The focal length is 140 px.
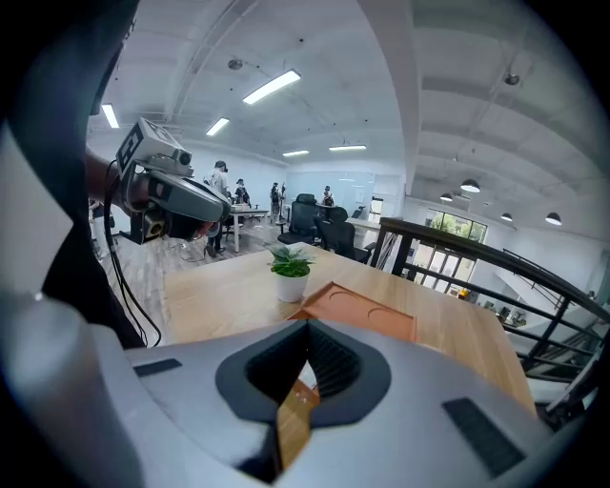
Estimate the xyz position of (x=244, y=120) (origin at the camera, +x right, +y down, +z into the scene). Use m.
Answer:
(-1.970, -4.028, 3.515)

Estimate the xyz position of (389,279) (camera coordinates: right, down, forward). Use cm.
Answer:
(39.8, 15.9, 62.5)

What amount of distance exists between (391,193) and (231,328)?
555.1cm

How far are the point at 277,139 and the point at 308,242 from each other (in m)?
4.910

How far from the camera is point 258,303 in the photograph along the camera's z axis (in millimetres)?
399

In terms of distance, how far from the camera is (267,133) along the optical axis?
4.361 meters

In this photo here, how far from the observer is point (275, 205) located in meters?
5.636

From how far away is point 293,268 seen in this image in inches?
15.56

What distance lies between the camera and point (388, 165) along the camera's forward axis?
13.589ft

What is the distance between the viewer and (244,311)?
36.0 cm

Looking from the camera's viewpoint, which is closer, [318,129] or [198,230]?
[198,230]

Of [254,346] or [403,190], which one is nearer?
[254,346]

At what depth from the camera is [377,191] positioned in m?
4.600

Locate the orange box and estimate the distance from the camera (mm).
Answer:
(367, 310), 319 mm

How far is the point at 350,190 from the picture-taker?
492.9 centimetres

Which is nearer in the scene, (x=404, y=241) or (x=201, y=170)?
(x=404, y=241)

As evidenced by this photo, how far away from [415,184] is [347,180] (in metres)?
2.737

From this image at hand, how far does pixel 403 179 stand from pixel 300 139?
3972mm
